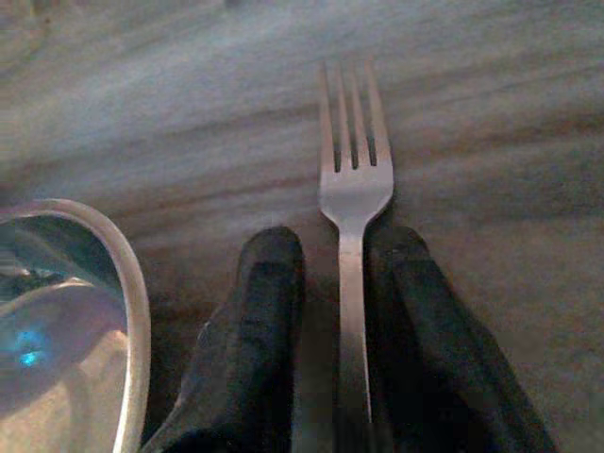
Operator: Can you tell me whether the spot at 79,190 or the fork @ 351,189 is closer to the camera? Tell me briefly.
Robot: Between the spot at 79,190 and the fork @ 351,189, the lens is nearest to the fork @ 351,189.
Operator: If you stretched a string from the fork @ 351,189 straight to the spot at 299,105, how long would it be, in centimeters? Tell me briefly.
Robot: A straight line from the fork @ 351,189 to the spot at 299,105 would be 4.6 cm long.
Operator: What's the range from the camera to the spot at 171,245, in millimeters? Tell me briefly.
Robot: The spot at 171,245 appears at a camera distance of 125 mm.
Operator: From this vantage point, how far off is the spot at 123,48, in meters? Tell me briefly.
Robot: The distance from the camera to the spot at 123,48 is 0.219 m.
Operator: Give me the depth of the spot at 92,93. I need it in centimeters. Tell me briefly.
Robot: The spot at 92,93 is at a depth of 20.2 cm.
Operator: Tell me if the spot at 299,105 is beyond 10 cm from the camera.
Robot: Yes.
